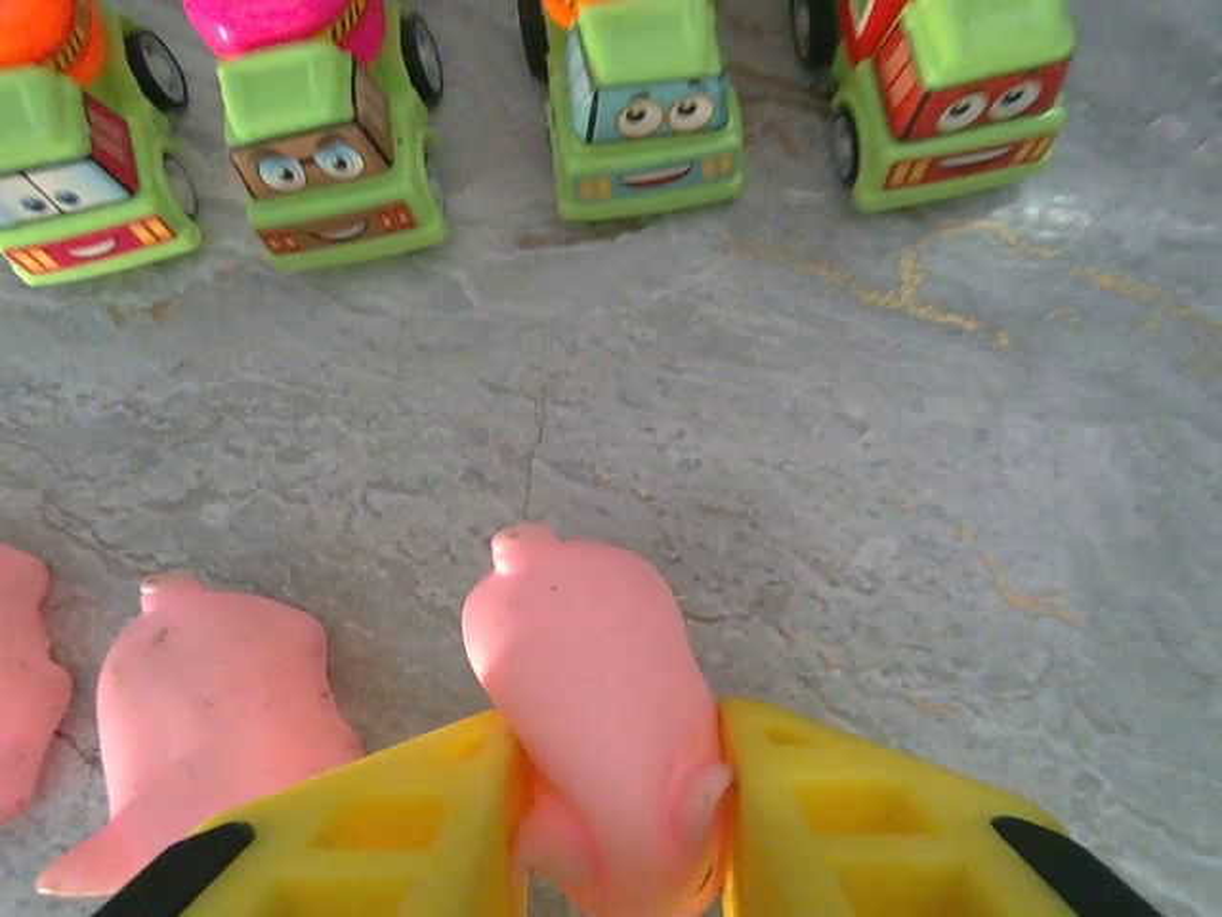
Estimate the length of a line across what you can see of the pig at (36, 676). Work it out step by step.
Actual size ~ 3.6 cm
Endpoints: (36, 558), (36, 789)
Apparent size = 789 - 558 = 231 px
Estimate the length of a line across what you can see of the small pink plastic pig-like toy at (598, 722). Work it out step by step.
Actual size ~ 2.0 cm
Endpoints: (520, 740), (710, 697)
Apparent size = sqrt((710 - 520)**2 + (740 - 697)**2) = 195 px
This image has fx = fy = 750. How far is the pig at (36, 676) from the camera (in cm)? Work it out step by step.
Depth = focal length * actual size / apparent size = 750 * 3.6 / 231 = 11.7 cm
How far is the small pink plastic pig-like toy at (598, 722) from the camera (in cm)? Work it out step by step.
Depth = focal length * actual size / apparent size = 750 * 2.0 / 195 = 7.7 cm
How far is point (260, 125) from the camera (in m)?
0.101
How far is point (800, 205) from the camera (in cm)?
12.2
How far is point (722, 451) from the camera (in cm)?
11.8
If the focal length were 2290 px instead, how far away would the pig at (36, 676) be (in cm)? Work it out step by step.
Depth = focal length * actual size / apparent size = 2290 * 3.6 / 231 = 35.7 cm
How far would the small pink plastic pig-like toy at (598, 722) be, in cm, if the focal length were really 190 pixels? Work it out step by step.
Depth = focal length * actual size / apparent size = 190 * 2.0 / 195 = 1.9 cm
